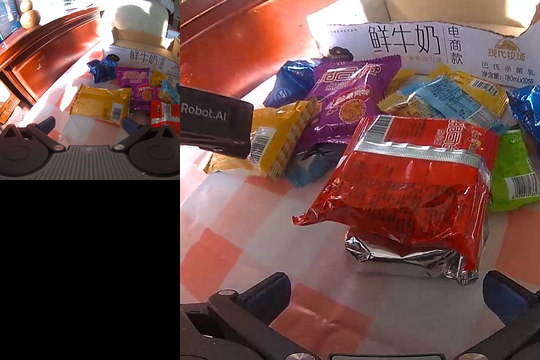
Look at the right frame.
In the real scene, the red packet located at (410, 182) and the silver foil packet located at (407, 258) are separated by 0.04 meters, point to point.
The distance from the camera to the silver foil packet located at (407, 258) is 0.15 meters.
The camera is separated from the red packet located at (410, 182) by 0.15 meters.
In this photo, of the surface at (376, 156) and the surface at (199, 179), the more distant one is the surface at (199, 179).
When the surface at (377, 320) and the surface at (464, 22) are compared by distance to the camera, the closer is the surface at (377, 320).
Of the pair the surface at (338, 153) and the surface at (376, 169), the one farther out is the surface at (338, 153).
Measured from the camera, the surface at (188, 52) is 0.31 meters away.
